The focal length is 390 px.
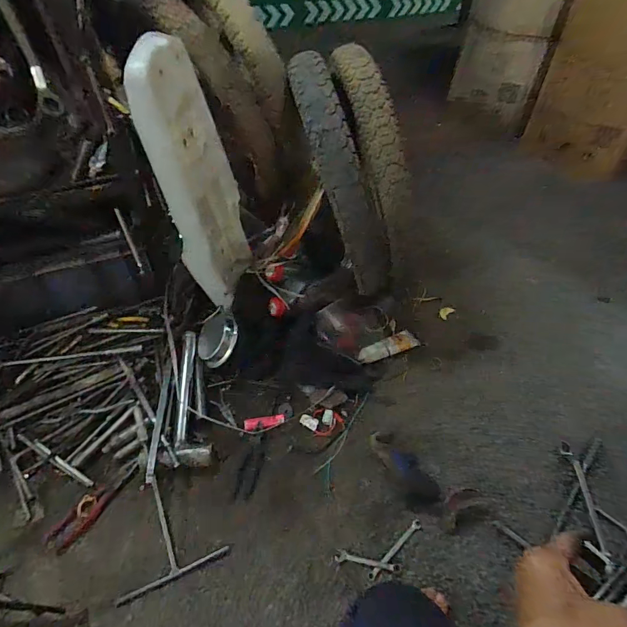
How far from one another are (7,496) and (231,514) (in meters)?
0.442

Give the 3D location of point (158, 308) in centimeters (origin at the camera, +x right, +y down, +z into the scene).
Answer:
(-38.4, -1.2, 97.3)

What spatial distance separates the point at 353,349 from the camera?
99.9 centimetres

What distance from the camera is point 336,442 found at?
2.831 ft

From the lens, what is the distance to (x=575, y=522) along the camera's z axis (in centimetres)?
76.4

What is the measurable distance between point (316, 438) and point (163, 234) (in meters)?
0.597

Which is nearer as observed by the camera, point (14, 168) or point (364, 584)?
point (364, 584)

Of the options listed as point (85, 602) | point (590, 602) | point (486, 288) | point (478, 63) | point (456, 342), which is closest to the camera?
point (590, 602)

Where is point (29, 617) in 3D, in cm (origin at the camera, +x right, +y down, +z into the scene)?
(-46.4, 49.7, 64.2)

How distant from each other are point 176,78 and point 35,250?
1.733ft

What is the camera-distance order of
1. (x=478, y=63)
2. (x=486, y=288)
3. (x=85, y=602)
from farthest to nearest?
(x=486, y=288) → (x=478, y=63) → (x=85, y=602)

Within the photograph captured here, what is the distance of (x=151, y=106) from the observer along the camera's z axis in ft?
2.101

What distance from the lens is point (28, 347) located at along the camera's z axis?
931mm

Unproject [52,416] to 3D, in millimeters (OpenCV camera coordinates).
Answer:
(-575, 227, 866)

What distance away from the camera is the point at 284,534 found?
2.482 ft

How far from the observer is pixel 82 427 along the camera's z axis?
0.851 meters

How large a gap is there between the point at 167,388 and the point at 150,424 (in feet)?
0.288

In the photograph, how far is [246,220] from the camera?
106.3 centimetres

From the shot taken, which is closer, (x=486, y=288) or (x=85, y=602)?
(x=85, y=602)

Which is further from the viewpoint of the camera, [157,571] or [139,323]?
[139,323]

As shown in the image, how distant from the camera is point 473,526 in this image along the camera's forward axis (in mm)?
727

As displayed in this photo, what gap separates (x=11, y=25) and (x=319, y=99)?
508 millimetres

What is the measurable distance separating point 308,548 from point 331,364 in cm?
38.2
